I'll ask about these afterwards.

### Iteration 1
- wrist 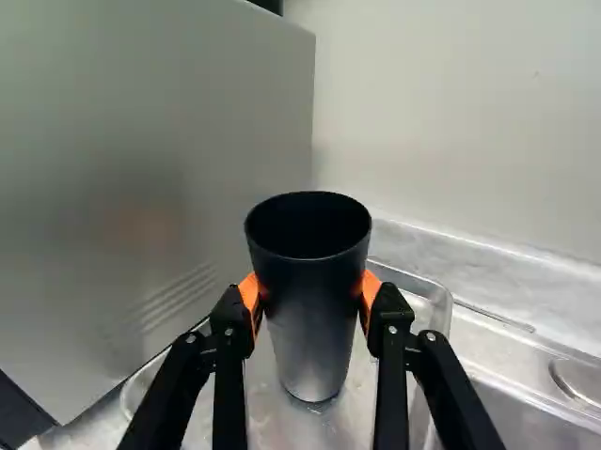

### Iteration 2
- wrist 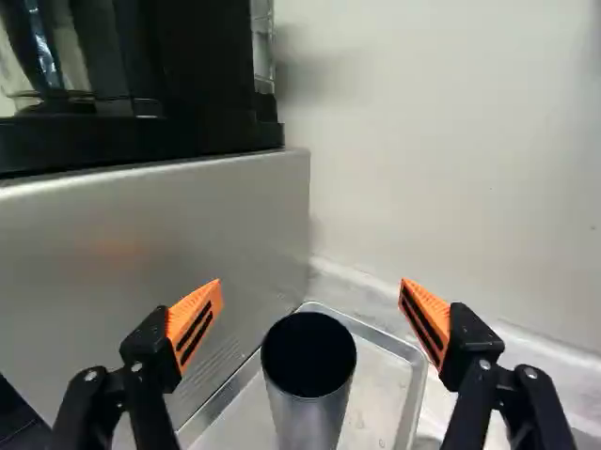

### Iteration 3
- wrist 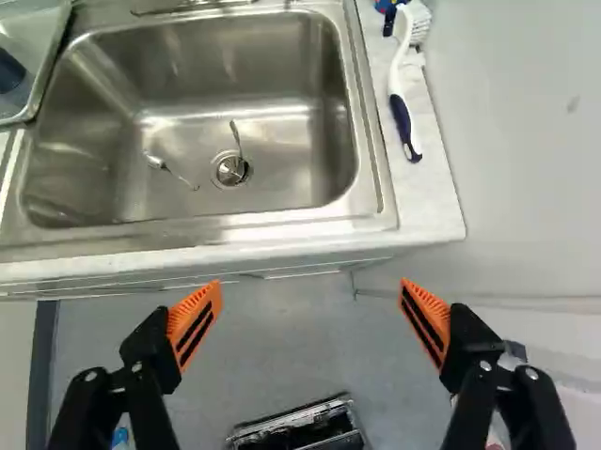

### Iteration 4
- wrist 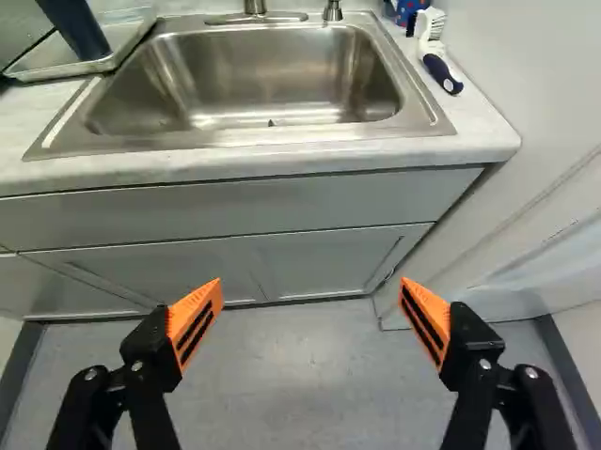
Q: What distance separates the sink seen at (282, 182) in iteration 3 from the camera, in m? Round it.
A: 0.58
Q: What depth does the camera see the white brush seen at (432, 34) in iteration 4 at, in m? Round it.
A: 0.49
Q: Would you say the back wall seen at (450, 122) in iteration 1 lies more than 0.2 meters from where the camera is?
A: yes
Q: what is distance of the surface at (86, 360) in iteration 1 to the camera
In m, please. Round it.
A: 0.17
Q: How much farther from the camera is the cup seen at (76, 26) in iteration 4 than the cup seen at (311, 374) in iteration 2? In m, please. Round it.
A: 0.18
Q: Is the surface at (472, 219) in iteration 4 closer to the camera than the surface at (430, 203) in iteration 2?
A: no
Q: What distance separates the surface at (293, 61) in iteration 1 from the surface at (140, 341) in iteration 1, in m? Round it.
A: 0.32
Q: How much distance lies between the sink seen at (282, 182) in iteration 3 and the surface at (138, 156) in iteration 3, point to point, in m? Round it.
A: 0.37
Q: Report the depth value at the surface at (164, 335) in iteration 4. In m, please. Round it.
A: 0.11
